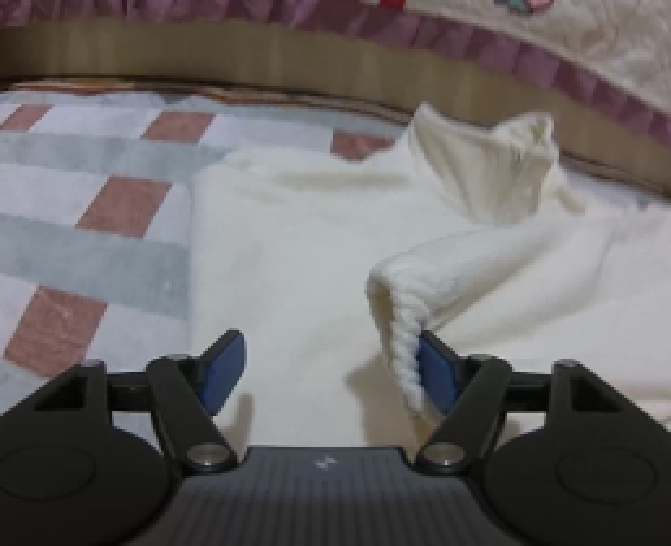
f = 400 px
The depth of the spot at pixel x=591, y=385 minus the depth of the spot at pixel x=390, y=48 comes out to -34 cm.
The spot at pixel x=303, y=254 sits 28 cm from the camera.
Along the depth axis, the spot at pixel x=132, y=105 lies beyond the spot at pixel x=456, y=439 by 35 cm.
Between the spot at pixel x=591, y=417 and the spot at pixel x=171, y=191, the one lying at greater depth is the spot at pixel x=171, y=191.
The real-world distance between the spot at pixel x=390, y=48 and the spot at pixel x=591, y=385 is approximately 45 cm.
